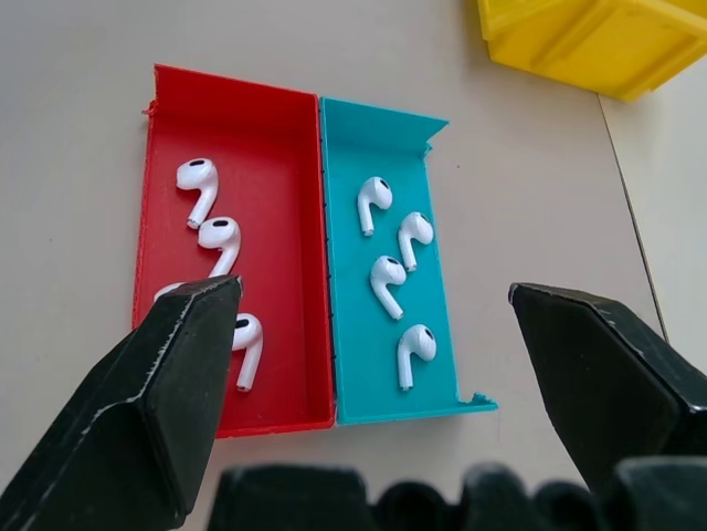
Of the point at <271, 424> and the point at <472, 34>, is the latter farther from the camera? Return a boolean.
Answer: true
